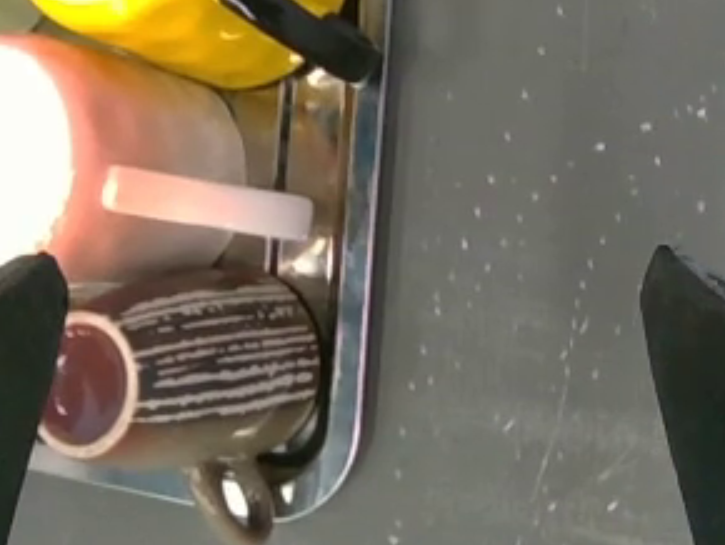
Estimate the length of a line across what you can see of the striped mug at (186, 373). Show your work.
True size ≈ 6.8 cm
Edges: (152, 469), (224, 269)
Size in the image = √((224 − 152)² + (469 − 269)²) = 213 px
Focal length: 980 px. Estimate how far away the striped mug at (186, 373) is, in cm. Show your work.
Distance from the camera = focal length × true size ÷ size in the image = 980 × 6.8 ÷ 213 = 31.3 cm
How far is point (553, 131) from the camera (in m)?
0.324
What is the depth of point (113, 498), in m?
0.374
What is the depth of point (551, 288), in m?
0.318
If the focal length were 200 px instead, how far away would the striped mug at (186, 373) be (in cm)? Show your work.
Distance from the camera = focal length × true size ÷ size in the image = 200 × 6.8 ÷ 213 = 6.4 cm
